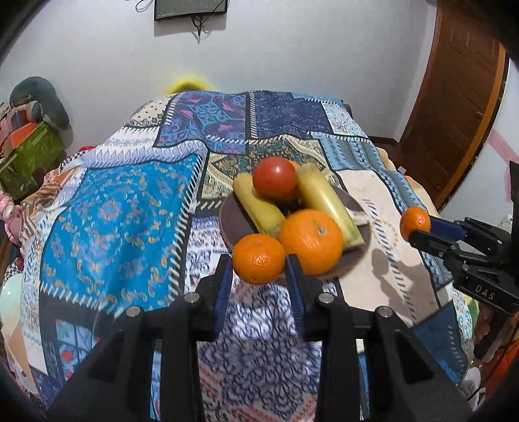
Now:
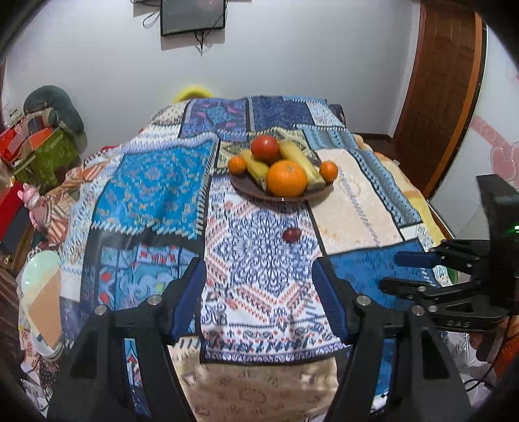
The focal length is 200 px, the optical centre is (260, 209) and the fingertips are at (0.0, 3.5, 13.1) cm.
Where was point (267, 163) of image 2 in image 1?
[277, 205]
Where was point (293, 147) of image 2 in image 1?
[317, 179]
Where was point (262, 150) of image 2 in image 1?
[271, 184]
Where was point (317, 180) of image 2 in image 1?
[355, 242]
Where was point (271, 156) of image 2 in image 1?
[286, 194]
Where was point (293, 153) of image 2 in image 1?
[319, 190]
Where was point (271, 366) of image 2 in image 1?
out of view
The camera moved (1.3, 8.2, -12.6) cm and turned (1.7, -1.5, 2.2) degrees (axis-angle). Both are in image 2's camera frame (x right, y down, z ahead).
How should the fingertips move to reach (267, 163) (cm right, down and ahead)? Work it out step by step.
In image 1: (277, 205)
Lens distortion: small
With the camera's turn undone = (277, 205) rotated by (-1.7, 1.5, -2.2) degrees = (282, 210)
Shift in y = 210 - 163 = 47 px
Pixels from centre = 210 - 209 = 1 px
Depth = (focal length * move down - pixels from centre * move ahead) / shift = (200 * 8.2 - 1 * (-12.6)) / 47 = (1640 - (-12.6)) / 47 = 1652.6 / 47 = 35.2 cm
Right of the camera = (x - centre x) * depth / focal length = (267 - 260) * 35.2 / 200 = 1.2 cm
Down from the camera = (y - centre y) * depth / focal length = (163 - 209) * 35.2 / 200 = -8.1 cm
Offset = (right, down, depth) - fingertips = (1.2, -8.1, 35.2) - (0.0, 3.5, 13.1) = (1.2, -11.6, 22.1) cm
Would the fingertips close on that exact spot? no
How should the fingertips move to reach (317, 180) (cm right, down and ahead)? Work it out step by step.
In image 1: (355, 242)
Lens distortion: small
With the camera's turn undone = (355, 242) rotated by (-1.7, 1.5, -2.2) degrees = (363, 245)
Shift in y = 245 - 180 = 65 px
Pixels from centre = 245 - 209 = 36 px
Depth = (focal length * move down - pixels from centre * move ahead) / shift = (200 * 8.2 - 36 * (-12.6)) / 65 = (1640 - (-453.6)) / 65 = 2093.6 / 65 = 32.2 cm
Right of the camera: about 9.6 cm
Down from the camera: about -4.7 cm
Offset = (right, down, depth) - fingertips = (9.6, -4.7, 32.2) - (0.0, 3.5, 13.1) = (9.6, -8.2, 19.1) cm
Would the fingertips close on that exact spot? no
